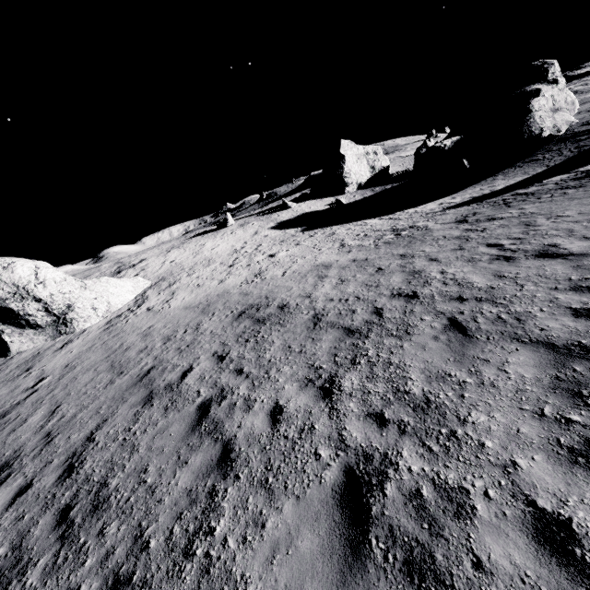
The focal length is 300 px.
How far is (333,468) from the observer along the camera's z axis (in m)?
4.18

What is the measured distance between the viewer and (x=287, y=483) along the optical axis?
4.24 meters

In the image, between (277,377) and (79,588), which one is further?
(277,377)

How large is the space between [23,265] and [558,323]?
873 inches

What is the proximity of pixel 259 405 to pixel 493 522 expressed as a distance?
421 cm

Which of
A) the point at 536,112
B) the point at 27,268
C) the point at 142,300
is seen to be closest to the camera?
the point at 27,268

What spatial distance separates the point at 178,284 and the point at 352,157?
3510 centimetres

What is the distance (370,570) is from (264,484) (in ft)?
6.03

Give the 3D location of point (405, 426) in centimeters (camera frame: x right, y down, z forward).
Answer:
(165, 197, 442)

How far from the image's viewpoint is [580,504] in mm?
2840

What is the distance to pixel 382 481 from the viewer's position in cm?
377

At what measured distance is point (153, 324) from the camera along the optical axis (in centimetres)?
1457

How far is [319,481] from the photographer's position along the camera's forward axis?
408 cm

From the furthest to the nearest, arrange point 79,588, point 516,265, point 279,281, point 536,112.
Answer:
1. point 536,112
2. point 279,281
3. point 516,265
4. point 79,588

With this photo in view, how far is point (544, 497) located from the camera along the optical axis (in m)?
3.00

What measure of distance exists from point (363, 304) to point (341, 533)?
632cm

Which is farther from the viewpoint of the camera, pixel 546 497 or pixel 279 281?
pixel 279 281

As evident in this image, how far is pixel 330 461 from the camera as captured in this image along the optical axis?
431 cm

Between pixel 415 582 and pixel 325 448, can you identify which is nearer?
pixel 415 582

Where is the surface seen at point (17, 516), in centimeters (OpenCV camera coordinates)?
(-533, 426, 567)

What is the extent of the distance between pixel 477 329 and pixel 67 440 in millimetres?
10122

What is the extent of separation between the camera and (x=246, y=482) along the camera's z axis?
4.52 m

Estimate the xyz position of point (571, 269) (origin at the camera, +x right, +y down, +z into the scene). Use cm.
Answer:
(624, -57, 666)
